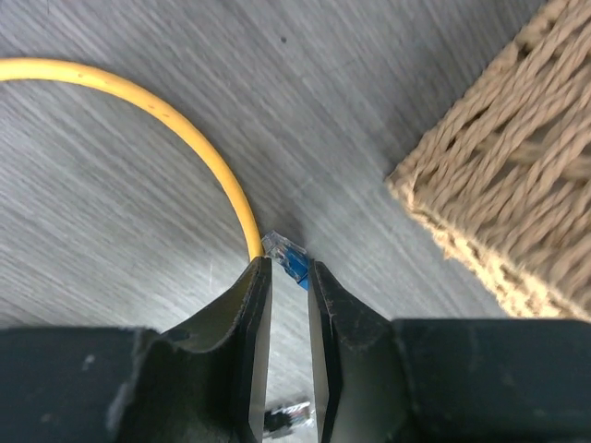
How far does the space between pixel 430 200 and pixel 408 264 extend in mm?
58

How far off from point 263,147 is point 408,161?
2.41 inches

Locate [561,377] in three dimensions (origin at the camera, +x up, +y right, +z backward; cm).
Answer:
(-1.3, 2.3, -3.1)

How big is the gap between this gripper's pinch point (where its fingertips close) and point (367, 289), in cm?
5.2

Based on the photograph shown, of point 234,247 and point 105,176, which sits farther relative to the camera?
point 234,247

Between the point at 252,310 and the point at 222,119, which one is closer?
the point at 252,310

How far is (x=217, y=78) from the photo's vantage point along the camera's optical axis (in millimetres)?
128

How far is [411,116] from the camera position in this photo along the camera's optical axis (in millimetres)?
150

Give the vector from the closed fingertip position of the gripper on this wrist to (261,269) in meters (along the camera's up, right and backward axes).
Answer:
(0.002, -0.009, 0.020)

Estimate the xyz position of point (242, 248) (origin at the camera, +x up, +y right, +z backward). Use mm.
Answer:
(-11, -23, -156)

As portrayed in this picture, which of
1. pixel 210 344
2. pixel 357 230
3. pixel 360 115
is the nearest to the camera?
pixel 210 344

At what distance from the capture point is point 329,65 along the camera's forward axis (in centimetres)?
13.5

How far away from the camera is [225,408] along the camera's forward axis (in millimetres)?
62

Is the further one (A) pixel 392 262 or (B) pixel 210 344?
(A) pixel 392 262

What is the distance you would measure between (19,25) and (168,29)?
4.3 centimetres

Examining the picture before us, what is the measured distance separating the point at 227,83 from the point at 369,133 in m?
0.060

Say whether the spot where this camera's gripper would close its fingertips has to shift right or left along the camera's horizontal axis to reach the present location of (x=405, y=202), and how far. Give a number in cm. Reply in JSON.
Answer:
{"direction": "right", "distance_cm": 4.6}

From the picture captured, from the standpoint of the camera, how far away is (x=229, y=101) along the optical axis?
0.131 m

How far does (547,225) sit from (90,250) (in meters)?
0.153

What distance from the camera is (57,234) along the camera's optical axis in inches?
5.34

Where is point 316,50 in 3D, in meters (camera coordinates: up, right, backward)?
(0.063, 0.007, -0.132)

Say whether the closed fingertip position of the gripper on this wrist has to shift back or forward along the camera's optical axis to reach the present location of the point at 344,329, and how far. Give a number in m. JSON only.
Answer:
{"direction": "back", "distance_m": 0.072}

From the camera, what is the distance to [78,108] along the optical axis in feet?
0.397

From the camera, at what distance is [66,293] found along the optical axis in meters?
0.145

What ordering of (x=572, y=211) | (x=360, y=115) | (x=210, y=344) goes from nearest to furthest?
1. (x=210, y=344)
2. (x=572, y=211)
3. (x=360, y=115)

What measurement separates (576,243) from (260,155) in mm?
103

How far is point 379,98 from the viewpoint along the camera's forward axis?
14.4 cm
